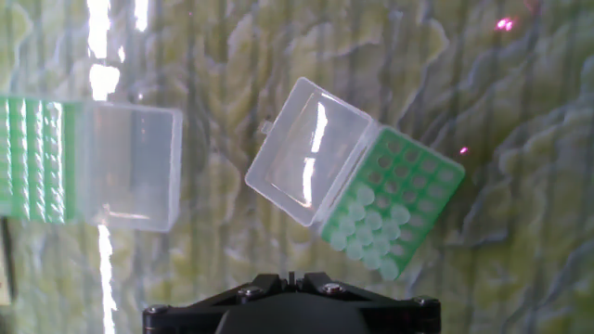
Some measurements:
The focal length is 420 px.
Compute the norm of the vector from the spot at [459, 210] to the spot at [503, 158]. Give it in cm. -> About 8.0 centimeters
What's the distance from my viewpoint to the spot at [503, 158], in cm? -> About 50.1 centimeters
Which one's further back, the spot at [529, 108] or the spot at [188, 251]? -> The spot at [188, 251]
